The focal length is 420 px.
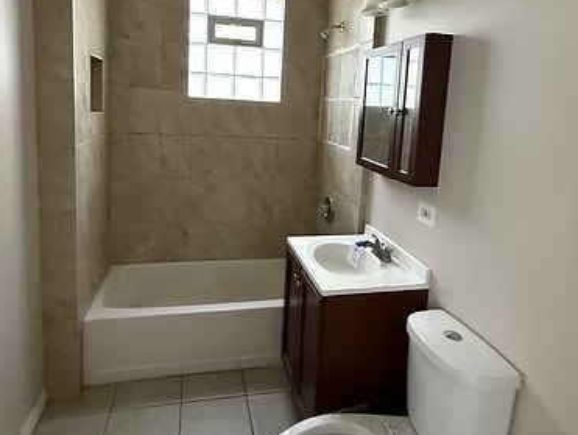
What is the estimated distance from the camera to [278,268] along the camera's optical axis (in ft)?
10.7

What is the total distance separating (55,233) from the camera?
204 cm

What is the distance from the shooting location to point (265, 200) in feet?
10.3

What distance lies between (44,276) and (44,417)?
66 cm

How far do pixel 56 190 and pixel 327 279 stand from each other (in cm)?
133

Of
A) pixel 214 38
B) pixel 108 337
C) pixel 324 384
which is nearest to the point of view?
pixel 324 384

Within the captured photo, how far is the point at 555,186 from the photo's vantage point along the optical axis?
1.17 meters

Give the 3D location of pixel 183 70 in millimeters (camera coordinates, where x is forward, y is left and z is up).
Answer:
(2757, 726, 1014)

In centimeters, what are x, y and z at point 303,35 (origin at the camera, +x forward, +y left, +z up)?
(284, -10, 132)

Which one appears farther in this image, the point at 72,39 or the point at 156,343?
the point at 156,343

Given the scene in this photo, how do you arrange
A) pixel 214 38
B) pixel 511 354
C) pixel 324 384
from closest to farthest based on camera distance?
pixel 511 354
pixel 324 384
pixel 214 38

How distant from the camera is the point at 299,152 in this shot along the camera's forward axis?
121 inches

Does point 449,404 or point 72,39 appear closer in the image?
point 449,404

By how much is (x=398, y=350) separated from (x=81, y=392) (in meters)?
1.64

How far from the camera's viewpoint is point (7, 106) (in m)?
1.59

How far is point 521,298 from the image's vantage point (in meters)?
1.32

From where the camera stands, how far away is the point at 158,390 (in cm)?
237

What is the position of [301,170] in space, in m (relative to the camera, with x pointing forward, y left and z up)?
(3.13, -0.09, 0.37)

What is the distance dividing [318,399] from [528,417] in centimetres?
77

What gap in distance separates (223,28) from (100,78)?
0.92 metres

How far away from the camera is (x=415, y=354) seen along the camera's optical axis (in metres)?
1.56

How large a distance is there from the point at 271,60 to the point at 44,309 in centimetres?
208

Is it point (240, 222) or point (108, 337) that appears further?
point (240, 222)
